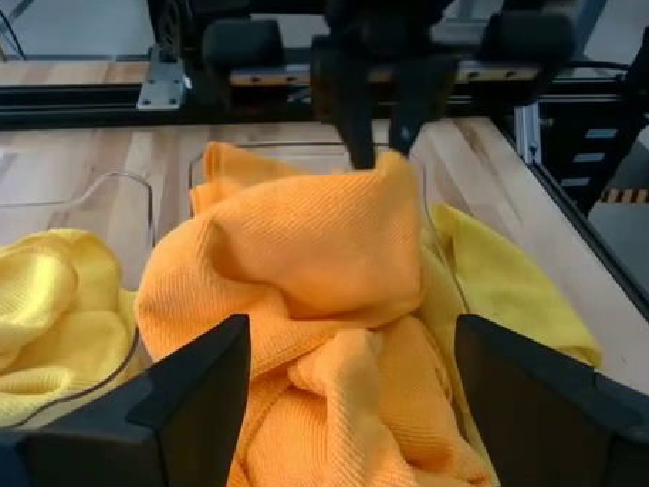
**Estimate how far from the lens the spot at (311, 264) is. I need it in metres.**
Its depth is about 0.221 metres.

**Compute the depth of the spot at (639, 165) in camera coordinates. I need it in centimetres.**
Roughly 208.3 centimetres.

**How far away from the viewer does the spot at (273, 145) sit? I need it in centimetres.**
53.3 centimetres or so.

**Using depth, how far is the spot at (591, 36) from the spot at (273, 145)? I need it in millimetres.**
About 2497 millimetres apart.

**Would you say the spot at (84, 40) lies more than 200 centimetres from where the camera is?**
Yes

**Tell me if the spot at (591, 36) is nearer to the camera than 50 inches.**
No

